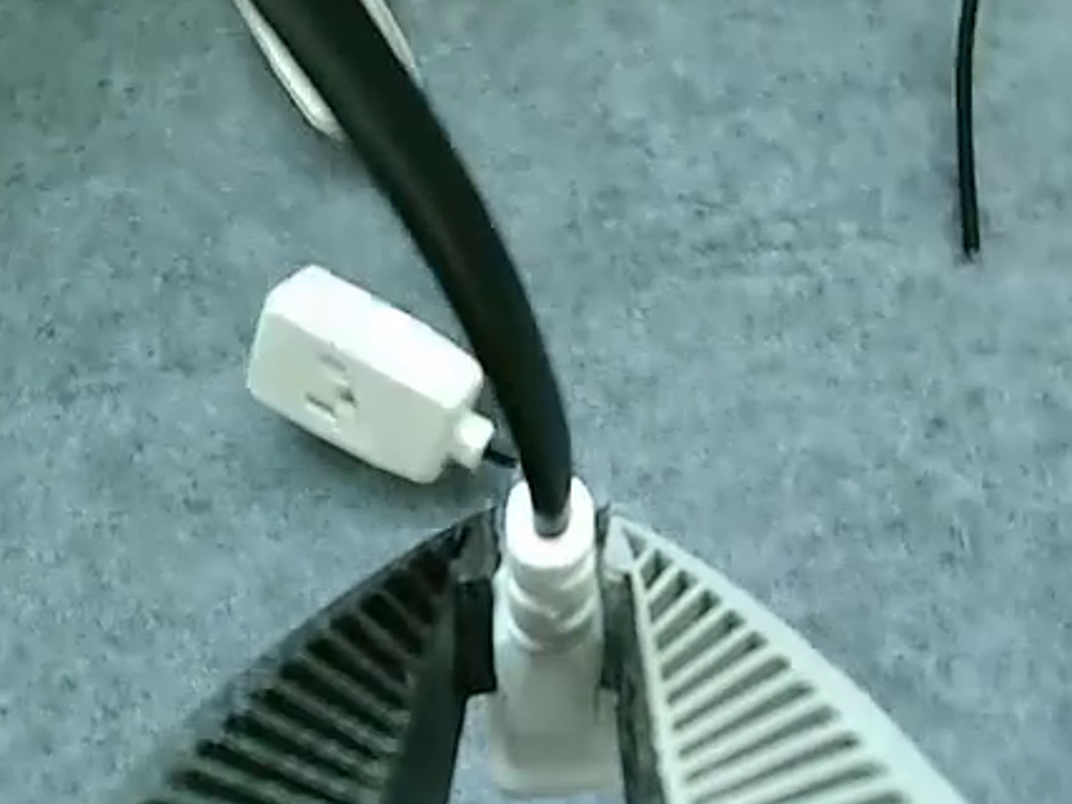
Question: Can you tell how far the outlet socket at x=359, y=376 is from the camera?
Answer: 24.9 centimeters

Question: How long do you think the outlet socket at x=359, y=376 is?
Answer: 5.4 centimeters

